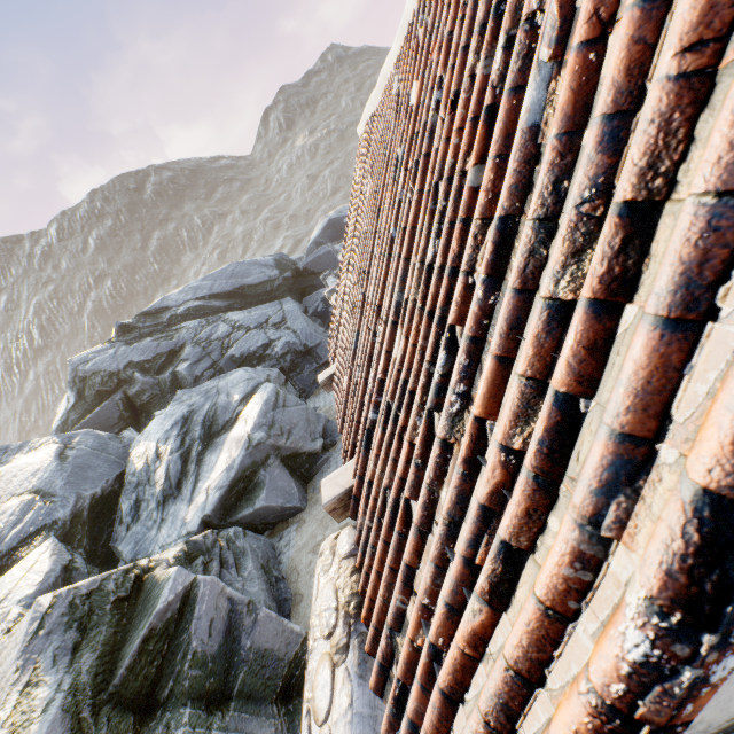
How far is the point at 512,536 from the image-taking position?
99cm

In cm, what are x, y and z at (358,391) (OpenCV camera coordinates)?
(-9, 24, 363)

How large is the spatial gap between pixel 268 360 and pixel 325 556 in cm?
1354

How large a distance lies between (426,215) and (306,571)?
7467 millimetres

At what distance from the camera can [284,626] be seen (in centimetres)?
546

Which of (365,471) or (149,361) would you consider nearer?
(365,471)

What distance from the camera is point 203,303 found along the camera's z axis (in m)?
19.3

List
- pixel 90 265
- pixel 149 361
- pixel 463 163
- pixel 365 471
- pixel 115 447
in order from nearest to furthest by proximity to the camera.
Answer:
1. pixel 463 163
2. pixel 365 471
3. pixel 115 447
4. pixel 149 361
5. pixel 90 265

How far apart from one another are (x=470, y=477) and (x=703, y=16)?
4.11ft

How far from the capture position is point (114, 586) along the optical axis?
532 cm

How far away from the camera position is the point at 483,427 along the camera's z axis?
1277 mm

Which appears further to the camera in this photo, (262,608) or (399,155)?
(262,608)

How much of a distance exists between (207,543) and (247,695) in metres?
3.24

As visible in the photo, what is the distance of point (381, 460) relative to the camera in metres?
2.39

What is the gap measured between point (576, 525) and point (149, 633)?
18.6 ft

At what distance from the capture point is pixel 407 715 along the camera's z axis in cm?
155

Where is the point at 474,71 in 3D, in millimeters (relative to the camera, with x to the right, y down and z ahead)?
(502, -1382, 1718)

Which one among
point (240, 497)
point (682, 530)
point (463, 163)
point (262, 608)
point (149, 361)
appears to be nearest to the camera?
point (682, 530)

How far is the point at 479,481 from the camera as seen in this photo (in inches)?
51.5

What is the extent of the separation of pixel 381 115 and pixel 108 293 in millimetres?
89955

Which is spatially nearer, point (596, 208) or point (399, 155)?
point (596, 208)

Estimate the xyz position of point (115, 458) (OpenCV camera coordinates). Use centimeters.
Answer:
(-822, 298, 1198)

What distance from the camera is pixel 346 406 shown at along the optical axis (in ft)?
14.7
